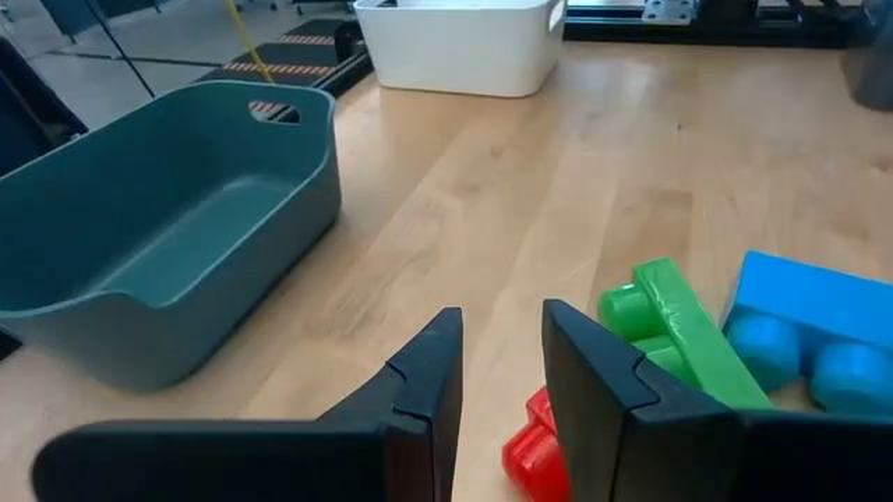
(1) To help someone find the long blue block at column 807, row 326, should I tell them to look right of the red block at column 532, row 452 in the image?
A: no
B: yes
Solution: B
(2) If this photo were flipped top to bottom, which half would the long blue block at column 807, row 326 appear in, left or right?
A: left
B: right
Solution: B
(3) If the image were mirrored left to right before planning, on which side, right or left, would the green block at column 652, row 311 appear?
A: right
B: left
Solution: B
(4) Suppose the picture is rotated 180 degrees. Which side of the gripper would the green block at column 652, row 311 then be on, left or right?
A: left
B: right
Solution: A
